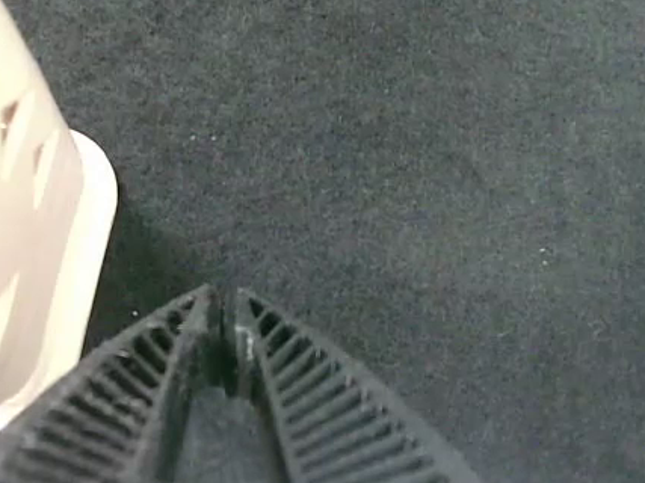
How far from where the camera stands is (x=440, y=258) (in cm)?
17.0

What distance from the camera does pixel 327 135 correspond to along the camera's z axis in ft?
0.57

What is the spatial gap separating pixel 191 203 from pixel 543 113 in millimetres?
96

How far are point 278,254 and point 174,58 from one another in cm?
5.8

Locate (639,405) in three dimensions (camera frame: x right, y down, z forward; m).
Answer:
(0.075, 0.039, 0.168)

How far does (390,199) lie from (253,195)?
0.113ft

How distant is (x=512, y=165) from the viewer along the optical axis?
17.9cm

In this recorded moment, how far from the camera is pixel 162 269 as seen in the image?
160mm

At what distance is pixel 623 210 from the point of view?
17.9 centimetres

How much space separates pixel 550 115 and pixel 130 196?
0.11 meters

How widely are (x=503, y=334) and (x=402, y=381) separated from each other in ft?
0.09

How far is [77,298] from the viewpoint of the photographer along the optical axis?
0.15m

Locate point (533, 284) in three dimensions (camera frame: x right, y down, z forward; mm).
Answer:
(52, 10, 171)

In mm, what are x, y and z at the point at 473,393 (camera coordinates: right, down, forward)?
(35, 35, 163)

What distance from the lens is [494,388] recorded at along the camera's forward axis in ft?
0.54

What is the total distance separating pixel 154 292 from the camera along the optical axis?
0.518 feet

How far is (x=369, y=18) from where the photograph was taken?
0.602ft

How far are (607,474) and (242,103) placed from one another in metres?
0.12
